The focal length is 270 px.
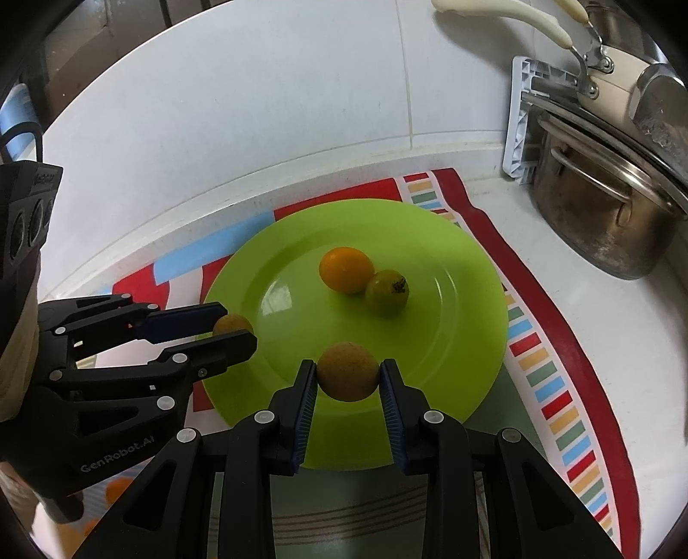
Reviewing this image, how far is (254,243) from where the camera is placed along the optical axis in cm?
22.5

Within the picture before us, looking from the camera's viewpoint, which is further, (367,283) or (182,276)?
(182,276)

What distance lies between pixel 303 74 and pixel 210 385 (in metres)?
0.257

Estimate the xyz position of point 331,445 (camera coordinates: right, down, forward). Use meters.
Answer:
(-0.009, 0.077, 0.120)

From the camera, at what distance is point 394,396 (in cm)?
9.0

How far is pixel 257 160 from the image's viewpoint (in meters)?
0.225

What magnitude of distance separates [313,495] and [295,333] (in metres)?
0.108

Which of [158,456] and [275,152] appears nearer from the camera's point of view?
[158,456]

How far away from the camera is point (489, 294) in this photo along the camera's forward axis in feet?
0.513

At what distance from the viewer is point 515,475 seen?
0.047 metres

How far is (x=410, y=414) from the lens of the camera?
3.09 inches

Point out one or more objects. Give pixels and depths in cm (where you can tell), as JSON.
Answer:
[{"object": "orange fruit", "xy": [346, 270], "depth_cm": 17.8}, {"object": "brownish-yellow fruit", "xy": [232, 324], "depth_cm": 14.2}, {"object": "small green tomato", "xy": [387, 293], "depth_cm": 16.1}, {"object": "steel pot", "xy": [602, 215]}, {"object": "green plate", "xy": [465, 344], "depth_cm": 14.5}, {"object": "patterned cloth", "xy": [555, 387], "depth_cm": 12.6}]

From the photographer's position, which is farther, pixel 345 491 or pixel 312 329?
pixel 312 329

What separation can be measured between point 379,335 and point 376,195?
147 millimetres

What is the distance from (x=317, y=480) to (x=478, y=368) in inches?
4.35

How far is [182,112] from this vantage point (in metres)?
0.161

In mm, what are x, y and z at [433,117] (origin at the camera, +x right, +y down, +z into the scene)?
(91, -190, 225)

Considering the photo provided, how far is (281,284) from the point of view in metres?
0.207
